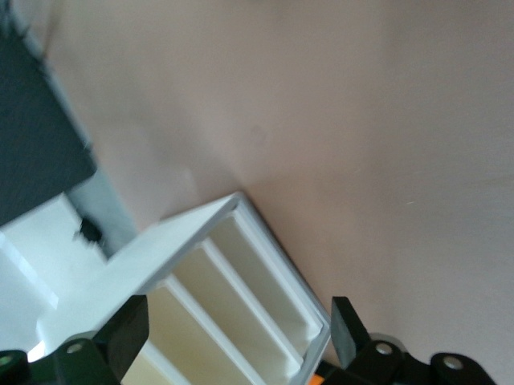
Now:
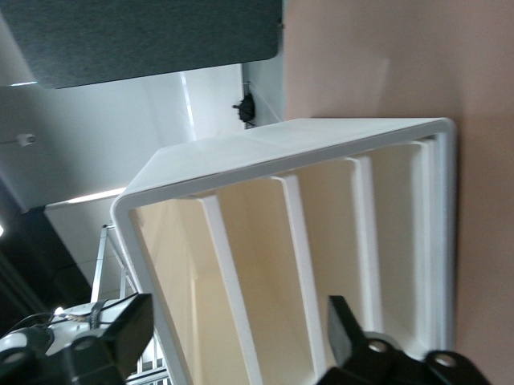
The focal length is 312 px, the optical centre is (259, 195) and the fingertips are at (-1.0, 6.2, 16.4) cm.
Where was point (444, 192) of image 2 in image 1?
[261, 230]
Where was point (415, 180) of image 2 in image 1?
[243, 234]
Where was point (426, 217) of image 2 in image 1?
[263, 250]
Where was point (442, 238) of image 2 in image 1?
[277, 257]
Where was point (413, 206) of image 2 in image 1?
[253, 247]
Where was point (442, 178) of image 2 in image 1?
[256, 224]
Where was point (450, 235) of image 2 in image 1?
[281, 252]
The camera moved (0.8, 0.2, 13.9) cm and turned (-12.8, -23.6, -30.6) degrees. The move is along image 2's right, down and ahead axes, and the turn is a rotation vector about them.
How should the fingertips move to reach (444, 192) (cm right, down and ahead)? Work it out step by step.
Match in image 1: (261, 230)
Lens distortion: small
Without the rotation = (261, 230) rotated by (12.8, 23.6, 30.6) degrees = (390, 194)
Shift in x = 390 − 444 = -54 px
Pixels from centre = 390 − 259 = 131 px
Depth = (focal length × move right − pixels from centre × move ahead) ÷ shift = (312 × 0.8 − 131 × 13.9) ÷ (-54) = (249.6 − 1820.9) ÷ (-54) = -1571.3 ÷ (-54) = 29.1 cm
Right of the camera ≈ 17.4 cm
Down from the camera ≈ -0.4 cm
Offset = (right, down, depth) − fingertips = (17.4, -0.4, 29.1) − (-1.0, 6.2, 16.4) = (18.4, -6.6, 12.7) cm
Would closing now pinch that exact spot? no
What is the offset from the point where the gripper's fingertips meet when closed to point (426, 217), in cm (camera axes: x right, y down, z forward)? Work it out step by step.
Match in image 1: (263, 250)
Lens distortion: small
Without the rotation = (263, 250) rotated by (12.8, 23.6, 30.6) degrees = (380, 213)
Shift in x = 380 − 426 = -46 px
Pixels from centre = 380 − 259 = 121 px
Depth = (focal length × move right − pixels from centre × move ahead) ÷ shift = (312 × 0.8 − 121 × 13.9) ÷ (-46) = (249.6 − 1681.9) ÷ (-46) = -1432.3 ÷ (-46) = 31.1 cm
Right of the camera ≈ 16.8 cm
Down from the camera ≈ 2.2 cm
Offset = (right, down, depth) − fingertips = (16.8, 2.2, 31.1) − (-1.0, 6.2, 16.4) = (17.8, -4.0, 14.7) cm
Would closing now pinch that exact spot? no
